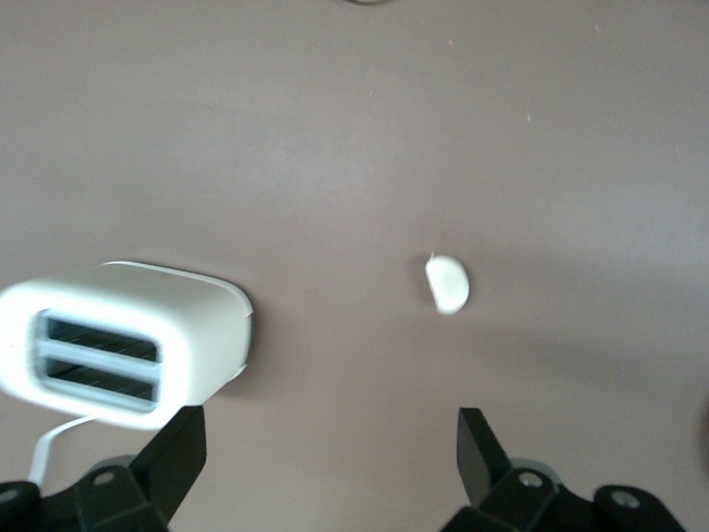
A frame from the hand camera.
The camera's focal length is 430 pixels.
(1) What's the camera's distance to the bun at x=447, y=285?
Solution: Roughly 511 mm
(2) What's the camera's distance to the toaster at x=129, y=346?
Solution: Roughly 435 mm
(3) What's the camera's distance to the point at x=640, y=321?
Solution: Roughly 497 mm
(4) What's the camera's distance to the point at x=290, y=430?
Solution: Roughly 575 mm
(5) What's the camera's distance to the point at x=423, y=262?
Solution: Roughly 522 mm
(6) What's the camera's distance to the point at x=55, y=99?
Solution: Roughly 560 mm
